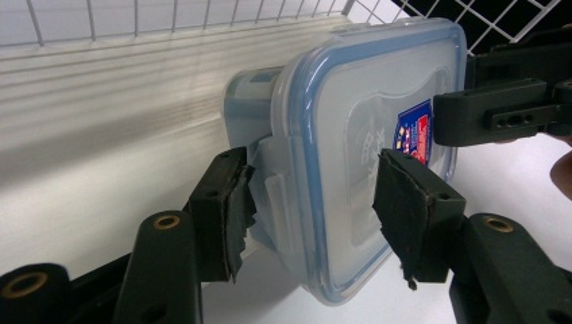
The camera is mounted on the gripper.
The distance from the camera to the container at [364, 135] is 10.3 cm.
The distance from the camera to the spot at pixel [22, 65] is 15.0 cm.
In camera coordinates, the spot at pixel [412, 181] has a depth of 8.1 cm.
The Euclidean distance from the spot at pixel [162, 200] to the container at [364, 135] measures 9.6 cm.
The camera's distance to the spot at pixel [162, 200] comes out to 13.7 cm.
